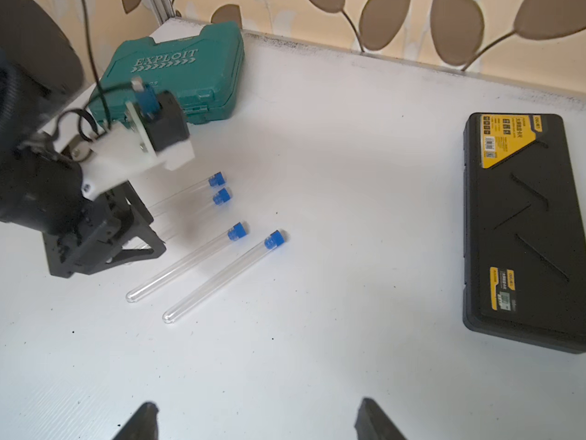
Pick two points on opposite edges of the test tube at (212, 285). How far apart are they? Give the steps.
True size ≈ 16.6 cm
Edge pixels: (163, 321), (282, 235)
Size in the image = sqrt((282 - 163)^2 + (321 - 235)^2) = 147 px
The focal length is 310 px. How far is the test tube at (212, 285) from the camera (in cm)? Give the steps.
Depth = focal length * true size / size in the image = 310 * 16.6 / 147 = 35.0 cm
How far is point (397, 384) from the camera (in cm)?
27.8
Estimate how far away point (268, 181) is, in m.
0.428
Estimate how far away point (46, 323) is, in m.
0.393
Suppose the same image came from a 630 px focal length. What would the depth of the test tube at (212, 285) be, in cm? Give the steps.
Depth = focal length * true size / size in the image = 630 * 16.6 / 147 = 71.1 cm
